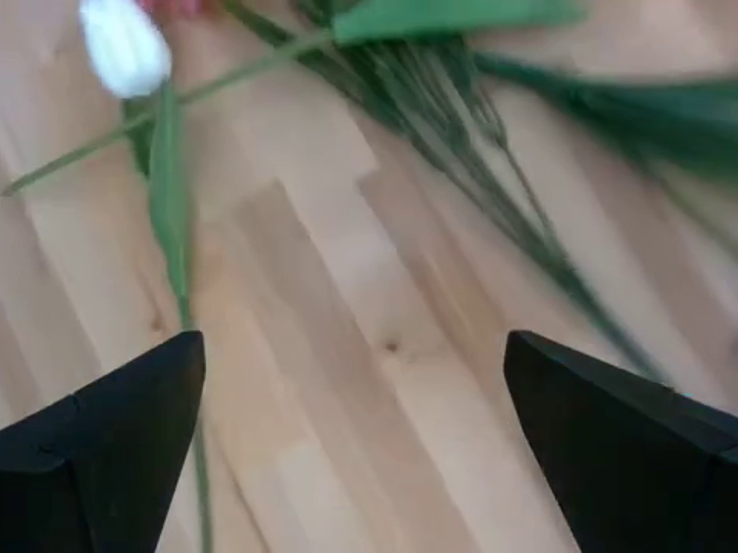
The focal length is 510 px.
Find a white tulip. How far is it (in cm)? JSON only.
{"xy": [126, 43], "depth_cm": 22.7}
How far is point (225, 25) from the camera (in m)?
0.243
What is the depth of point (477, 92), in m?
0.213
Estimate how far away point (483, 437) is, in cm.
22.0
